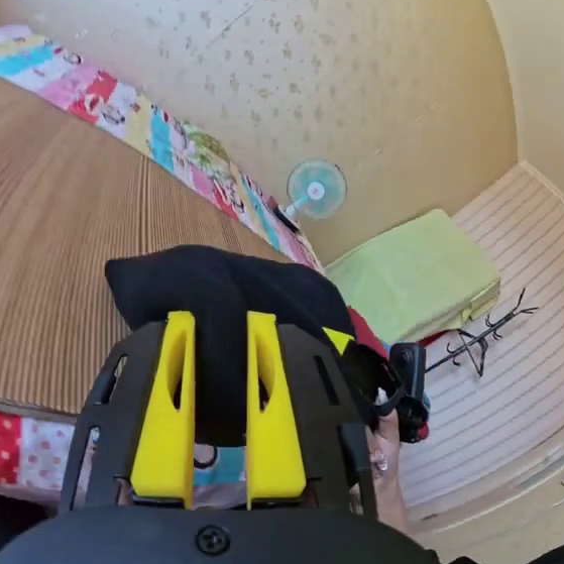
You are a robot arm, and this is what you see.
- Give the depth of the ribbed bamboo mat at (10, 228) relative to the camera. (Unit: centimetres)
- Roughly 32.0 cm
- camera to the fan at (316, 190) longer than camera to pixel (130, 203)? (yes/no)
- Yes
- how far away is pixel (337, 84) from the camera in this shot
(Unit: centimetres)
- Roughly 180.1 cm
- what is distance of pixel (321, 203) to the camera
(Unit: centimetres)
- Roughly 207.4 cm
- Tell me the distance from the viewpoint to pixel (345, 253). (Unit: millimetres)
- Roughly 3191 mm
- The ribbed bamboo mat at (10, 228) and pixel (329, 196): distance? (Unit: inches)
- Roughly 77.3 in
